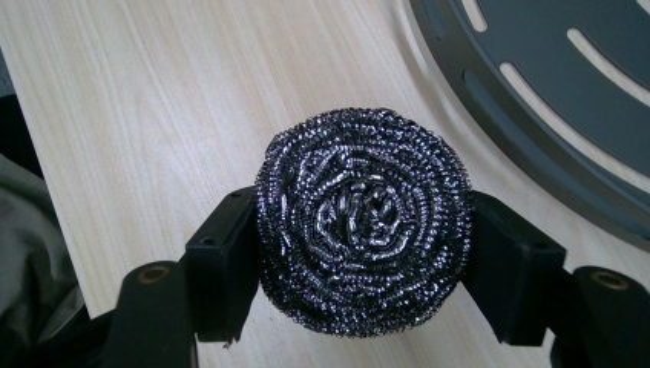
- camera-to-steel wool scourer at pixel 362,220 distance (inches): 2.9
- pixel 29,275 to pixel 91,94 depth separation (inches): 3.0
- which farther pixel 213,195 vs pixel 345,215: pixel 213,195
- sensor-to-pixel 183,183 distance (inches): 7.4
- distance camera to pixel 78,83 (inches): 7.9
